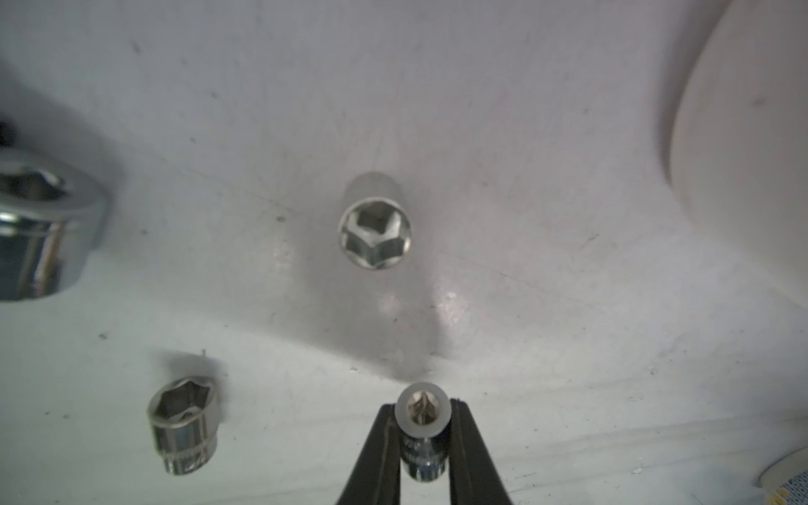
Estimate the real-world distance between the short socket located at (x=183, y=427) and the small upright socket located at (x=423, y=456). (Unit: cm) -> In the real scene, the short socket located at (x=183, y=427) and the small upright socket located at (x=423, y=456) are separated by 6.8 centimeters, point to point.
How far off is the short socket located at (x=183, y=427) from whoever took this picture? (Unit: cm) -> The short socket located at (x=183, y=427) has a depth from the camera of 8.0 centimeters.
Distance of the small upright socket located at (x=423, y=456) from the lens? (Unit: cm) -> The z-distance from the camera to the small upright socket located at (x=423, y=456) is 7.9 centimeters.
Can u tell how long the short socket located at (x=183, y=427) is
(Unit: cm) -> The physical length of the short socket located at (x=183, y=427) comes to roughly 2.7 centimeters.
